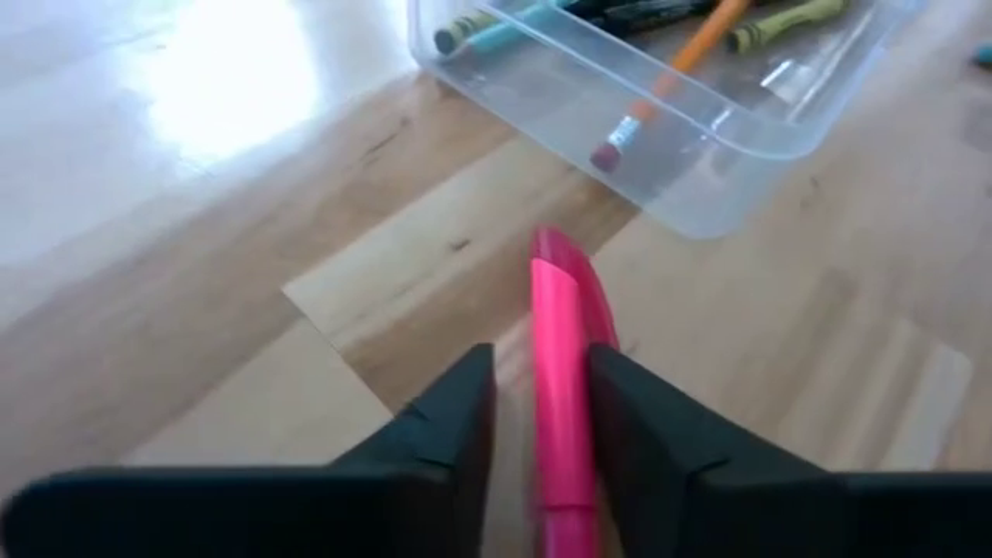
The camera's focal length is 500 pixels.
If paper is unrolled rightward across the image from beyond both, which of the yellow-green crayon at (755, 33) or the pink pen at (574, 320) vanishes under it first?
the pink pen

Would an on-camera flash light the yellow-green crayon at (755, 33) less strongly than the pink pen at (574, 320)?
yes

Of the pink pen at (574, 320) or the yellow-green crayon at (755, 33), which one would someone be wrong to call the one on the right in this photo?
the pink pen

